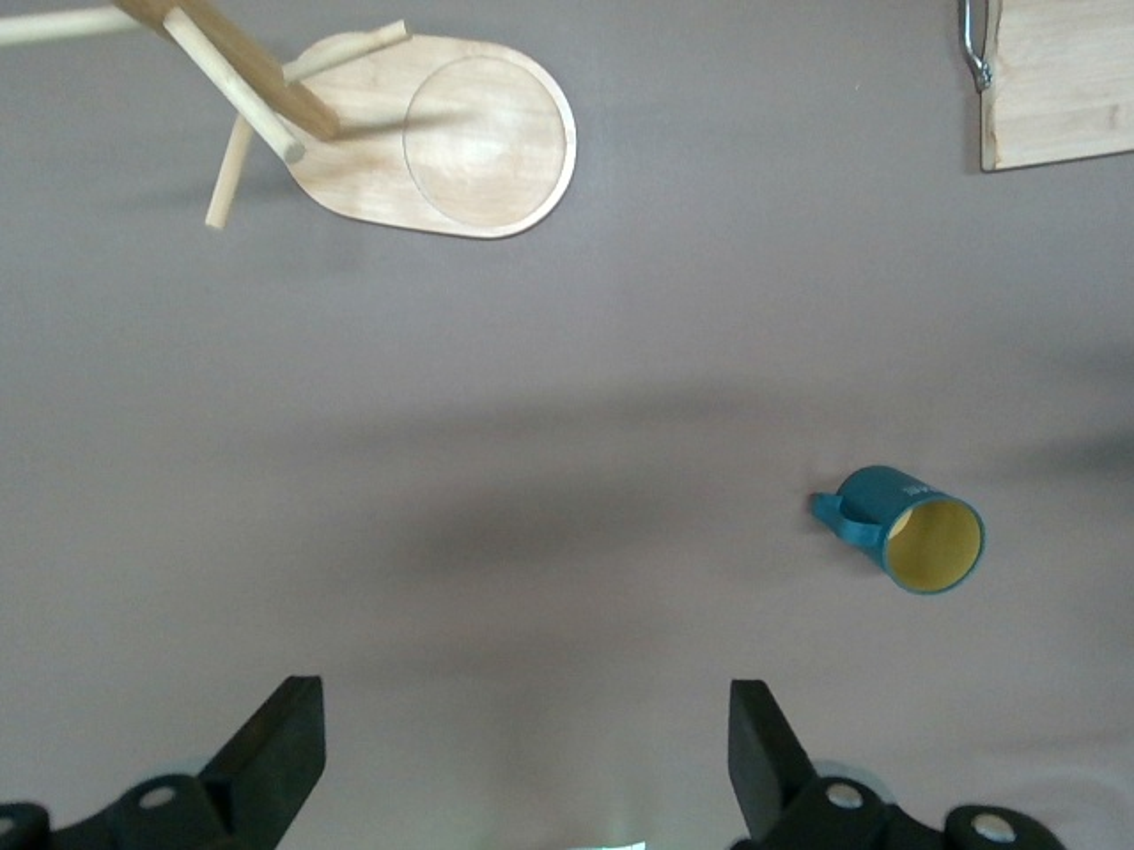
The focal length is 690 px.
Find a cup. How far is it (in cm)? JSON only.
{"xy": [918, 532], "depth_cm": 55.4}
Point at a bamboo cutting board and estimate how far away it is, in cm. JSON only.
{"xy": [1056, 105], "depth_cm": 52.2}
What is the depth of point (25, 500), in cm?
55.2
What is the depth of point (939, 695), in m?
0.661
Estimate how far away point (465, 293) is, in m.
0.540
